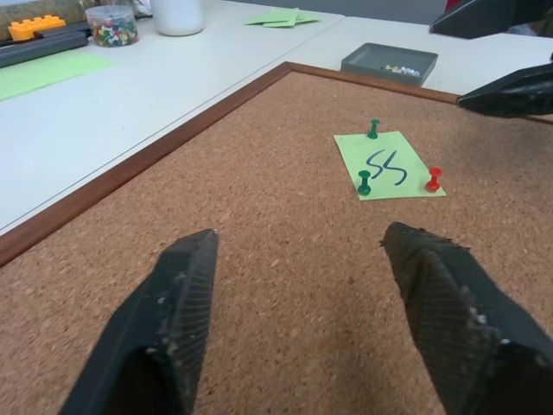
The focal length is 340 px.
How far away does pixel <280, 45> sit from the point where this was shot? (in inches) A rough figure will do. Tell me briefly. In camera coordinates, pixel <280, 45> has a depth of 18 in.
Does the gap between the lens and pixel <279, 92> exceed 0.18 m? Yes.
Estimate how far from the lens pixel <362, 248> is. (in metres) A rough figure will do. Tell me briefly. Looking through the camera, pixel <362, 248> is about 0.17 m away.
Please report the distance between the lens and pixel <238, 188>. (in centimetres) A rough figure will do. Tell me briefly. The distance between the lens and pixel <238, 188> is 20 cm.
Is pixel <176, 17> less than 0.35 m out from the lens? No.
